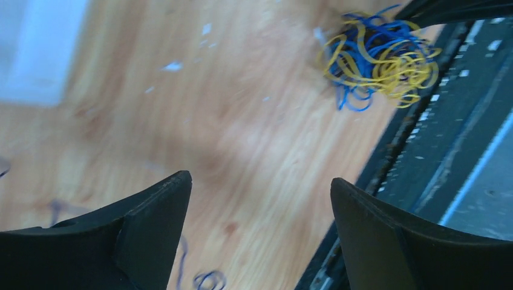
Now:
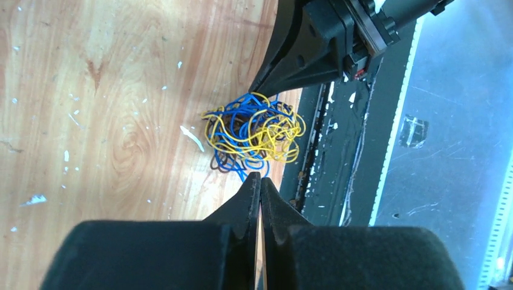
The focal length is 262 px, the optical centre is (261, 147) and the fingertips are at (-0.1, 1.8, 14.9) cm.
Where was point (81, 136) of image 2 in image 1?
[224, 11]
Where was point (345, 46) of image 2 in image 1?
out of view
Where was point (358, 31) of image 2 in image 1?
out of view
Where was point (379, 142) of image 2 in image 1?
[504, 106]
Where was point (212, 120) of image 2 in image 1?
[353, 26]
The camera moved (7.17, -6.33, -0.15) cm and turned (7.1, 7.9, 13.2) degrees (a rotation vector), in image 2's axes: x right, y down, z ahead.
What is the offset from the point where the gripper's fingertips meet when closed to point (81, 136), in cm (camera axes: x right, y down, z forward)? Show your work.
Same point in image 1: (224, 11)
Lens distortion: small
With the camera's turn undone = (224, 11) rotated by (-7.1, -7.9, -13.2) degrees = (163, 61)
Shift in x = 163 - 81 = 82 px
Pixels from centre = 163 - 261 = -98 px
Depth = (focal length * move right - pixels from centre * move ahead) / shift = (262 * 7.17 - (-98) * (-0.15)) / 82 = (1878.54 - 14.7) / 82 = 1863.84 / 82 = 22.7 cm
Right of the camera = (x - centre x) * depth / focal length = (81 - 261) * 22.7 / 262 = -15.6 cm
Down from the camera = (y - centre y) * depth / focal length = (136 - 147) * 22.7 / 262 = -1.0 cm
Offset = (right, down, depth) - fingertips = (-15.6, -1.0, 22.7) - (-0.1, 1.8, 14.9) = (-15.5, -2.8, 7.8) cm
If I closed now, would that point be between the fingertips? no
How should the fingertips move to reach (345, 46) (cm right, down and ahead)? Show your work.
Same point in image 1: out of view, so can't triangulate
Depth by eye: about 15.4 cm
Right of the camera = (x - centre x) * depth / focal length = (345 - 261) * 15.4 / 262 = 4.9 cm
Down from the camera = (y - centre y) * depth / focal length = (46 - 147) * 15.4 / 262 = -5.9 cm
Offset = (right, down, depth) - fingertips = (4.9, -5.9, 15.4) - (-0.1, 1.8, 14.9) = (5.0, -7.7, 0.5) cm
If I closed now, would that point be between the fingertips? no
